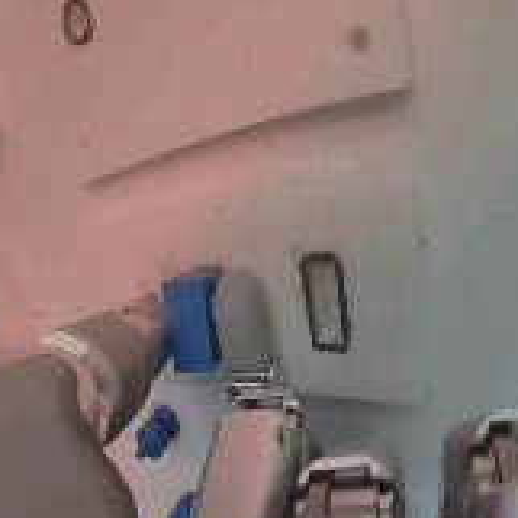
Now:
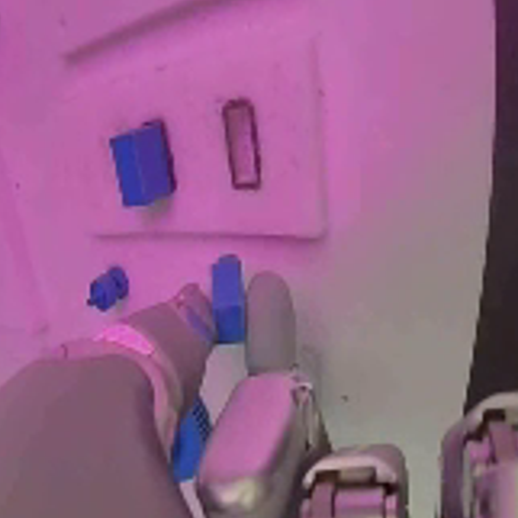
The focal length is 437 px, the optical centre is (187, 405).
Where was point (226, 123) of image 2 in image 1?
[305, 278]
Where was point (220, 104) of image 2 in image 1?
[297, 256]
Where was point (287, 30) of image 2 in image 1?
[381, 165]
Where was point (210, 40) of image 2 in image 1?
[279, 172]
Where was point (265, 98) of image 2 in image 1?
[356, 253]
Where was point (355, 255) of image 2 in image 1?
[454, 416]
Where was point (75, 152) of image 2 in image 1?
[111, 293]
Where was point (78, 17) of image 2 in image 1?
[105, 141]
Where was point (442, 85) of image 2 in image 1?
out of view
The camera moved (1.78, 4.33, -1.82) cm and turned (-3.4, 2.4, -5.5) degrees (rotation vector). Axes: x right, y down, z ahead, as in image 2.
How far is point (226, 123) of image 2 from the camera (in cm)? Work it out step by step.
Same point in image 1: (305, 278)
Lens distortion: too large to triangulate
Depth by eye ~ 13.3 cm
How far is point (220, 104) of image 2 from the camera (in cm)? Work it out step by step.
Same point in image 1: (297, 256)
Lens distortion: too large to triangulate
Depth by eye ~ 13.1 cm
